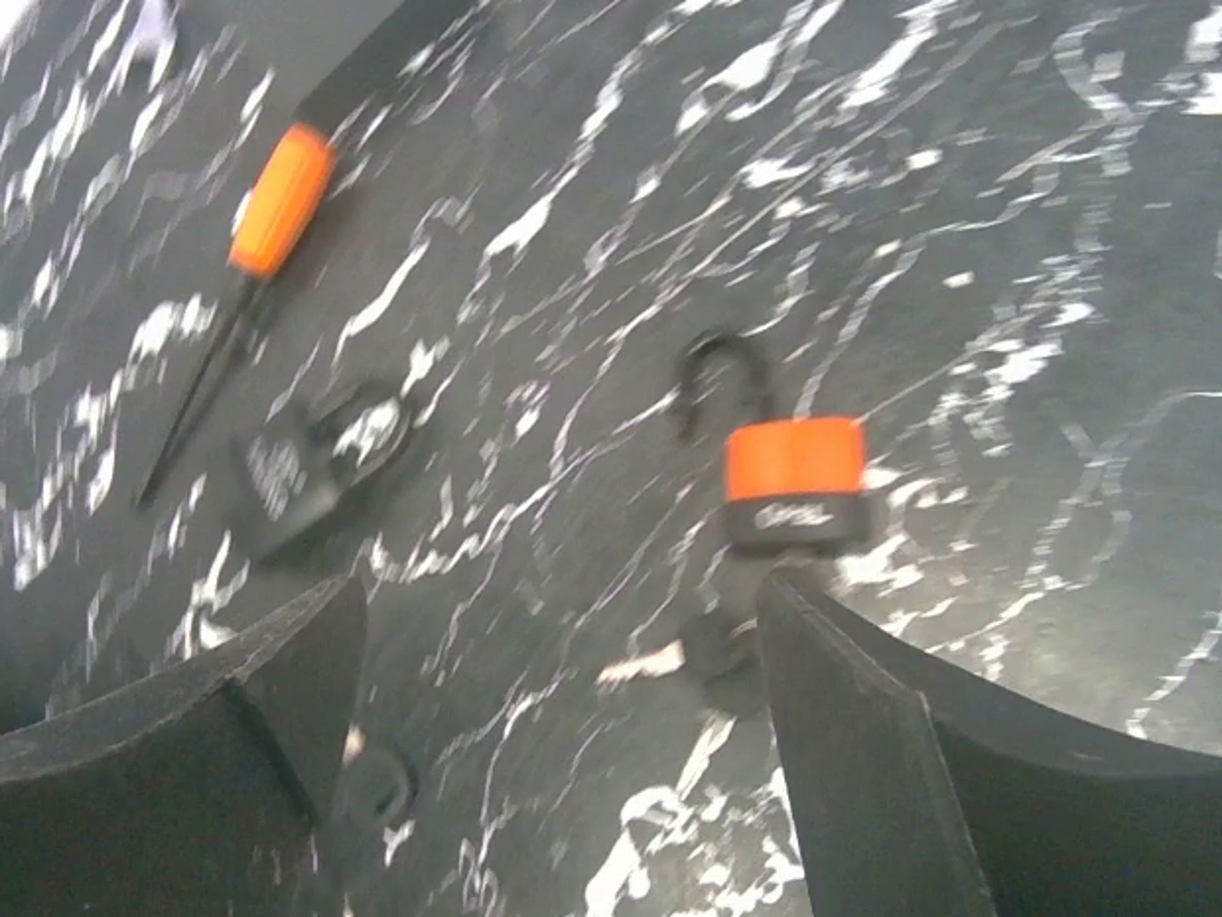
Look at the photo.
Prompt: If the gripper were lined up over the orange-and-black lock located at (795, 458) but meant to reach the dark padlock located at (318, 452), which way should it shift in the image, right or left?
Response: left

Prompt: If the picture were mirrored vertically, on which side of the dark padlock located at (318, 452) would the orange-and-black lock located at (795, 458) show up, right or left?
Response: right

